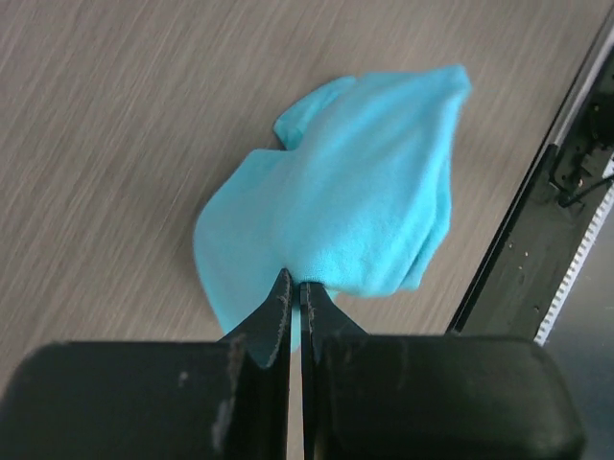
- the spot at pixel (478, 413) or the spot at pixel (305, 101) farther away: the spot at pixel (305, 101)
- depth of the spot at pixel (405, 277): 145 millimetres
- depth excess of the spot at pixel (404, 309) over the spot at pixel (94, 42): 115 millimetres
- the spot at pixel (405, 277)–the spot at pixel (94, 42) distance: 317 millimetres
- true distance the spot at pixel (404, 309) to the spot at pixel (478, 413): 406 millimetres
